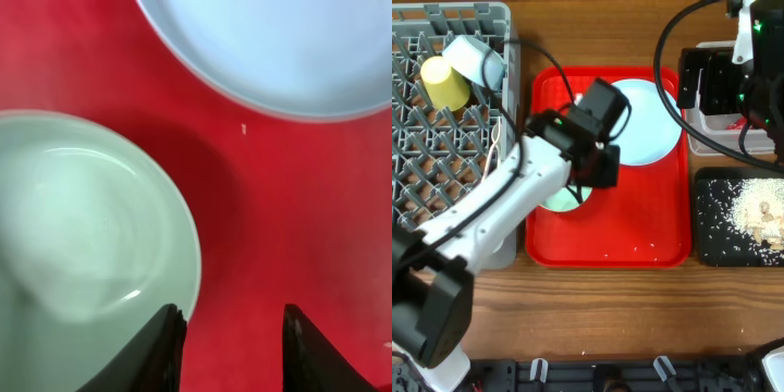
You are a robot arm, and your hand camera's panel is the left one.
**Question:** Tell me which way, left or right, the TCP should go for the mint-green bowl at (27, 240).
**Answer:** left

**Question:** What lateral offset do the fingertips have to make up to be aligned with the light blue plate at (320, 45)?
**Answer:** 0.045 m to the right

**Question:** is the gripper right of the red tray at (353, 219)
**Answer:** no

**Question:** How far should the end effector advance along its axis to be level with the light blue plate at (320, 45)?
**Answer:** 0.125 m

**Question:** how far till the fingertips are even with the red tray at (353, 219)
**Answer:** 0.107 m

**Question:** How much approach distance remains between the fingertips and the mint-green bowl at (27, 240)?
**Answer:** 0.072 m

